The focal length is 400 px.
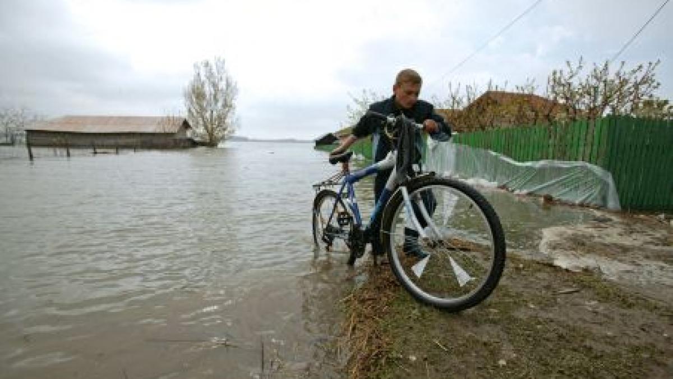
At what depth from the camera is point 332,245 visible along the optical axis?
16.2 ft

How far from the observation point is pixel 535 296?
294 centimetres

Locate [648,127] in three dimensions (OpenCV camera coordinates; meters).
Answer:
(5.95, -1.19, 7.59)

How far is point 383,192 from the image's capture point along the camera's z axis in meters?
3.30

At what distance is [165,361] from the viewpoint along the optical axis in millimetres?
2371

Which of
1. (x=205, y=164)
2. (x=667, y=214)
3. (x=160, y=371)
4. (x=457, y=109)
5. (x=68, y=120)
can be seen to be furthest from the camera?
(x=68, y=120)

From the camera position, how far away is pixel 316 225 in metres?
4.86

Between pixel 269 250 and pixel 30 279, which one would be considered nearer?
pixel 30 279

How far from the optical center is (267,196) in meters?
9.86

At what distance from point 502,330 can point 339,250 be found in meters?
2.57

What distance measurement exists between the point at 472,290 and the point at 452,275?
0.26 m

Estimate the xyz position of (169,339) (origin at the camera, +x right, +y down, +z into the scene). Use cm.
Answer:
(-111, 100, 265)

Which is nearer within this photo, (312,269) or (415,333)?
(415,333)

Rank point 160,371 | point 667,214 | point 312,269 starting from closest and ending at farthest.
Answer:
point 160,371
point 312,269
point 667,214

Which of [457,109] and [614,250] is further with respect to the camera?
[457,109]

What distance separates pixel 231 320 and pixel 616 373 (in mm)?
2361

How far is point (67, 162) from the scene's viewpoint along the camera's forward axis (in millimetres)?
26125

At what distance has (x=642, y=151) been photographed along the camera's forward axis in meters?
7.64

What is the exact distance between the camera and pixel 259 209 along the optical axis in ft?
26.1

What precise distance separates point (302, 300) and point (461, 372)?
1602 mm

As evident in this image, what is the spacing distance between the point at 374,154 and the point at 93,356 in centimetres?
280

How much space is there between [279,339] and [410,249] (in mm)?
1367

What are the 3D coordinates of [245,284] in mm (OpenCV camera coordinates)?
(-845, 884, 3684)
